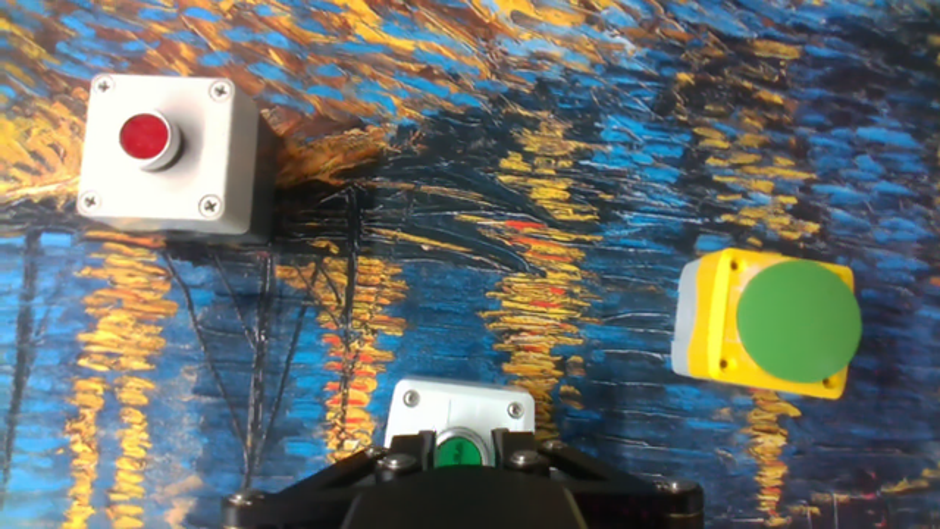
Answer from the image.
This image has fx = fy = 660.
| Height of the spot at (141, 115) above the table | 0.095 meters |
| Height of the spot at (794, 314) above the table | 0.083 meters |
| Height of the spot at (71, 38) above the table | 0.000 meters |
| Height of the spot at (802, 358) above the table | 0.082 meters |
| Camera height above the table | 0.410 meters |
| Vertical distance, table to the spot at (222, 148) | 0.082 meters |
